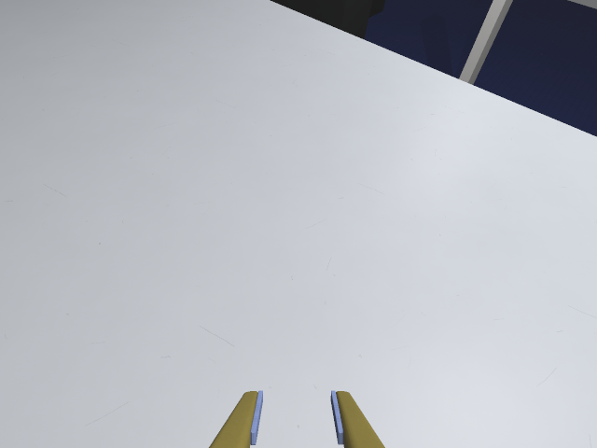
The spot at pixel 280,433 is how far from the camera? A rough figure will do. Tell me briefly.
24 cm, roughly.
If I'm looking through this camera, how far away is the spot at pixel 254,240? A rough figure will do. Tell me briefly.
33 cm, roughly.
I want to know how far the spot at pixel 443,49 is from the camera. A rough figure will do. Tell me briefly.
Around 246 cm.
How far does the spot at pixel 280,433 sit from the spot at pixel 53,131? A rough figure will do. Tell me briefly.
approx 38 cm
